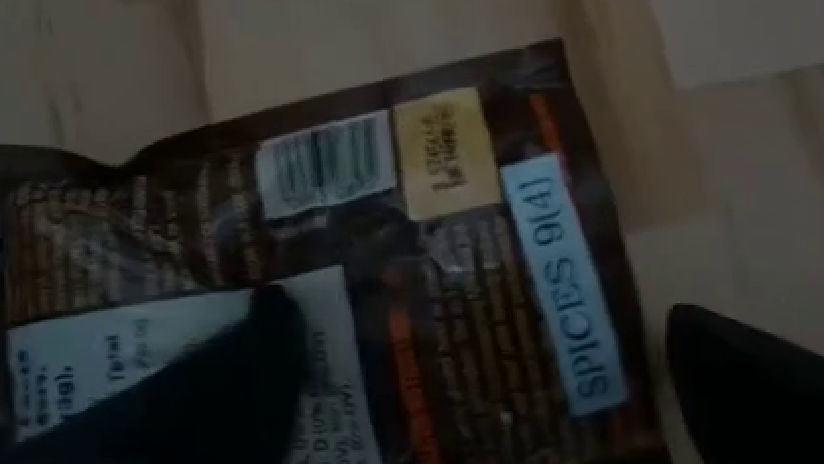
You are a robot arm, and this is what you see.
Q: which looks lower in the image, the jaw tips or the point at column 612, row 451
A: The point at column 612, row 451 is lower in the image.
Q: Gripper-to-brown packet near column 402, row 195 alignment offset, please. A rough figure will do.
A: Roughly 0.02 m left and 0.02 m up.
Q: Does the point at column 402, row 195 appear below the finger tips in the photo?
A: No.
